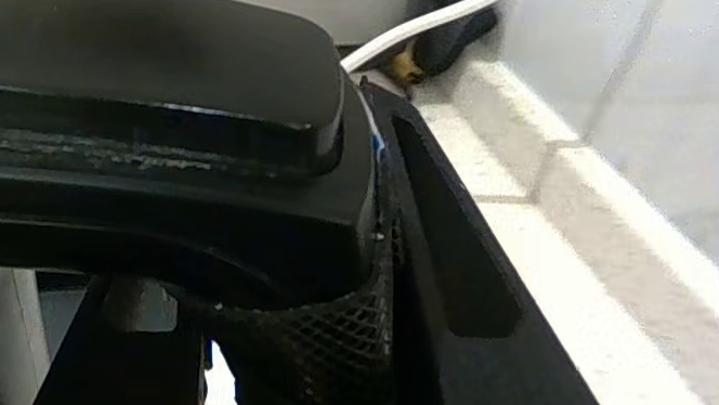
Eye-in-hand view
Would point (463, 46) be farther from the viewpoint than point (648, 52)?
Yes
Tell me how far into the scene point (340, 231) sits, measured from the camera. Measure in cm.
6.8 centimeters from the camera.
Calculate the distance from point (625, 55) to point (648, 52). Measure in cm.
Somewhere around 1.5 centimeters.
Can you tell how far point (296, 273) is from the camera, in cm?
Roughly 7.0 centimeters.
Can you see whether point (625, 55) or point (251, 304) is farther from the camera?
The farther one is point (625, 55).
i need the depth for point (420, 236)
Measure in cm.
Around 9.2 centimeters.
